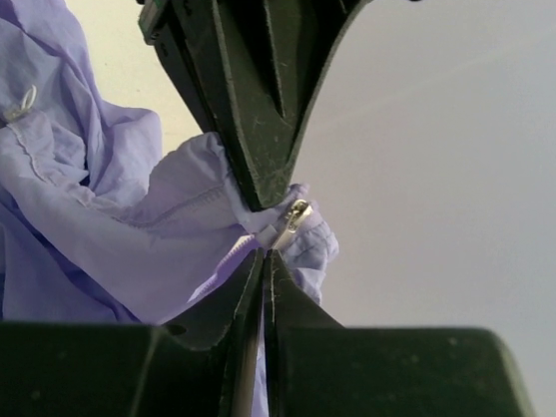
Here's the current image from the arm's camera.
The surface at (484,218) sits 665mm from the camera.
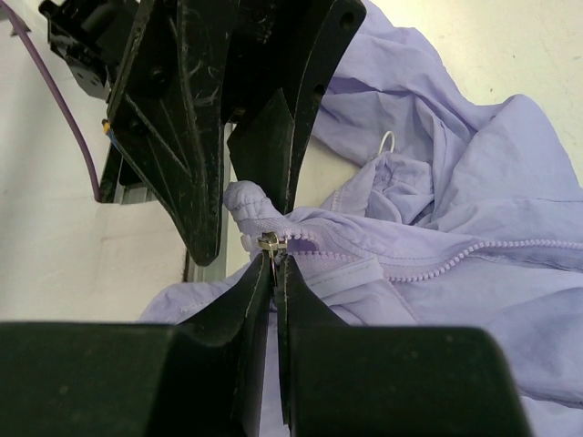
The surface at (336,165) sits 346mm from the camera.
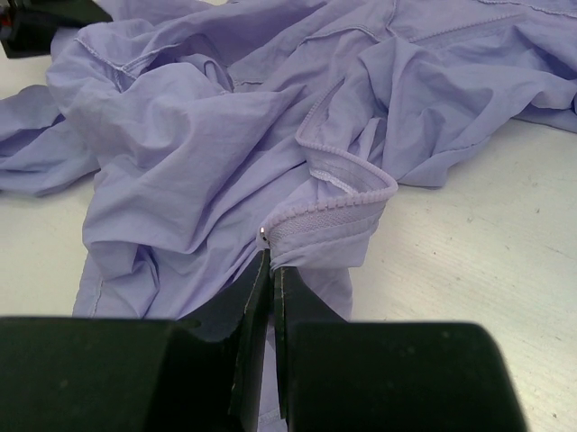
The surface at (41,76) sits 474mm from the camera.
